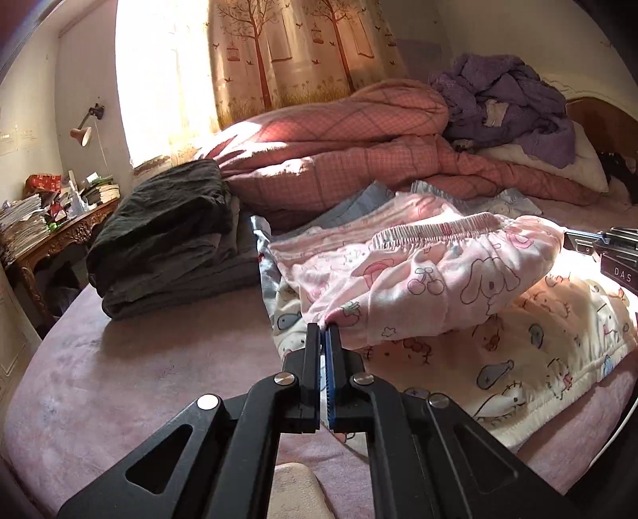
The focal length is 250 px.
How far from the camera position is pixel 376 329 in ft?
0.407

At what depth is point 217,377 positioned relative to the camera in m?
0.188

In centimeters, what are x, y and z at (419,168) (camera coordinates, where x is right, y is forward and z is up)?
(22.3, 47.2, 21.5)

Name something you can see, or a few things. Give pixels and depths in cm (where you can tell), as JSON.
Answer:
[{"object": "pink bedsheet", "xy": [119, 383]}, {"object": "purple blanket", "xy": [507, 104]}, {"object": "pink checked quilt", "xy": [351, 159], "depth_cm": 44.4}, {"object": "cluttered desk", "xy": [52, 227]}, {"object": "pink printed pants", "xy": [431, 275], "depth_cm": 12.7}]

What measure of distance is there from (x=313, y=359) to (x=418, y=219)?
28.7 cm

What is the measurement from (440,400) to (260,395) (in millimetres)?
56

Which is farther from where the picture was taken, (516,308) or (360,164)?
(360,164)

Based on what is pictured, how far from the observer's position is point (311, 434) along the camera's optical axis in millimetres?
132

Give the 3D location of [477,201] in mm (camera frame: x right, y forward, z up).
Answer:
(353, 443, 144)

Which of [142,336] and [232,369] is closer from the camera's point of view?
[232,369]

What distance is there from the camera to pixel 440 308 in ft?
0.397

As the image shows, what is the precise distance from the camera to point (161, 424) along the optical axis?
0.464ft

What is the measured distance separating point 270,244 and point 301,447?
0.245 m

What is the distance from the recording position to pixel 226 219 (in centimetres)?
32.2

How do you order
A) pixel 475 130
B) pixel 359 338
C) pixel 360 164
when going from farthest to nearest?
pixel 475 130 → pixel 360 164 → pixel 359 338

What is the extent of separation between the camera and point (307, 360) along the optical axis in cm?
9.1

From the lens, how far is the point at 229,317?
26.6cm

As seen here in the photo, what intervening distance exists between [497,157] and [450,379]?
65.2 centimetres
